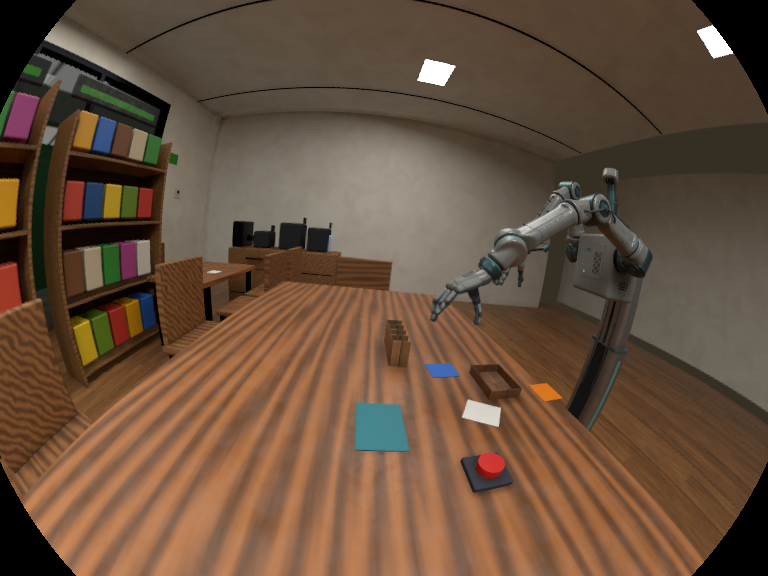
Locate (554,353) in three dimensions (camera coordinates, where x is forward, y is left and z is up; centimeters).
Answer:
(252.7, -206.4, -79.3)

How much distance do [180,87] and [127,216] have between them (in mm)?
2894

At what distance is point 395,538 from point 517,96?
4084mm

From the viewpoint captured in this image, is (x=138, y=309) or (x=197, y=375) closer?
(x=197, y=375)

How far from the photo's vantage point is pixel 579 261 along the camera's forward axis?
2.844 ft

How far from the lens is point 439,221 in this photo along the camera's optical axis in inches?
171.98

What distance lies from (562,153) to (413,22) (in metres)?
3.948

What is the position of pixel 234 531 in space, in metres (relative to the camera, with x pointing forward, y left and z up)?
(0.161, 0.176, -0.287)

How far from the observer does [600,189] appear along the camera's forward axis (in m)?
4.276

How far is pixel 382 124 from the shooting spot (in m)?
3.909

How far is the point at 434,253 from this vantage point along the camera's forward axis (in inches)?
176.71

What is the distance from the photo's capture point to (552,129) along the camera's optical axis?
9.723ft

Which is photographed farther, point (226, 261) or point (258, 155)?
point (226, 261)

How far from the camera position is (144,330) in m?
1.607

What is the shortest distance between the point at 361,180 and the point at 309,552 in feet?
14.818

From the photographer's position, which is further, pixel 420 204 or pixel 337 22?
pixel 420 204

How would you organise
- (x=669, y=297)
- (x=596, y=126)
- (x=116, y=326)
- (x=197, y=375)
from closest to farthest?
(x=197, y=375) < (x=116, y=326) < (x=596, y=126) < (x=669, y=297)

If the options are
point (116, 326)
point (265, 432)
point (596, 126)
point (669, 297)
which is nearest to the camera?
point (265, 432)

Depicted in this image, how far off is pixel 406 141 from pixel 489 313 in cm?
335.5

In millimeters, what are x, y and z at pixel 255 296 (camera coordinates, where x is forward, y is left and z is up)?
(2062, 1143, -76)

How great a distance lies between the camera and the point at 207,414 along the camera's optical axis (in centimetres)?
34.5

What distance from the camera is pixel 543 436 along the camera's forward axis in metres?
0.376

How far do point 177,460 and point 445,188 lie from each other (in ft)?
15.505
